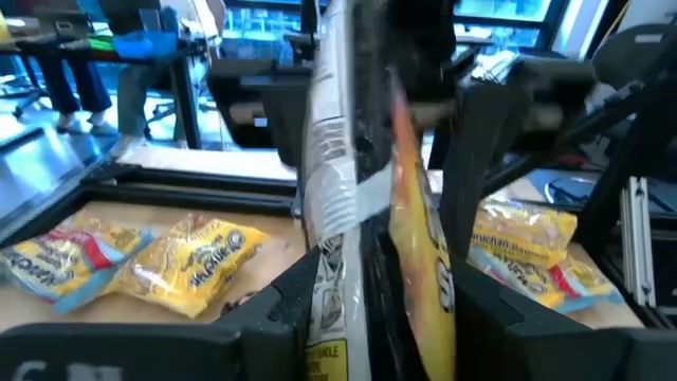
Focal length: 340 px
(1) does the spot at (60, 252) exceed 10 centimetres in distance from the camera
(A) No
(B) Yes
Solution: B
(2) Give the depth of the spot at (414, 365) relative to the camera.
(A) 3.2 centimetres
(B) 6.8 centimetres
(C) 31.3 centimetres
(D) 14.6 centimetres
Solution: B
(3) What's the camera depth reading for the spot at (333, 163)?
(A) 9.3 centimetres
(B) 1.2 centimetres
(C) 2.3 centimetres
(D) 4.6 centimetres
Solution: A
